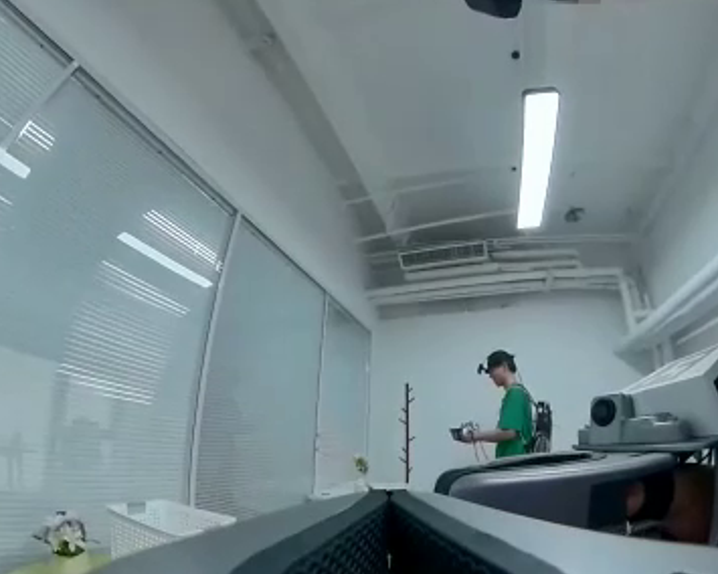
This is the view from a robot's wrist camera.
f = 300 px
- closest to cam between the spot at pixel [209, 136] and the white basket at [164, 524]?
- The white basket at [164, 524]
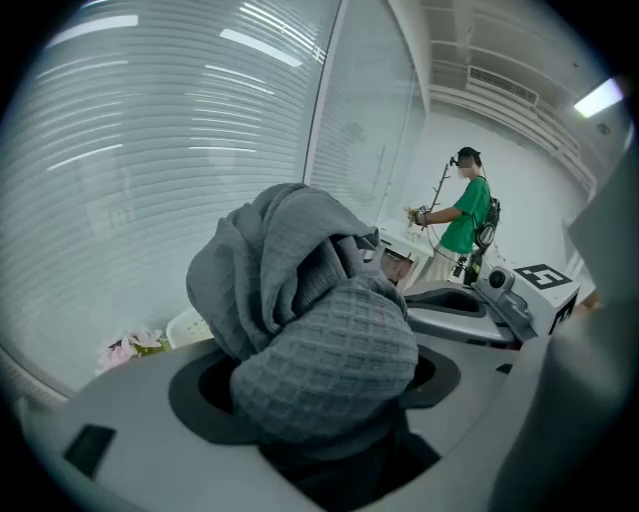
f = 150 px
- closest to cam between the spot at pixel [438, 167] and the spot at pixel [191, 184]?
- The spot at pixel [191, 184]
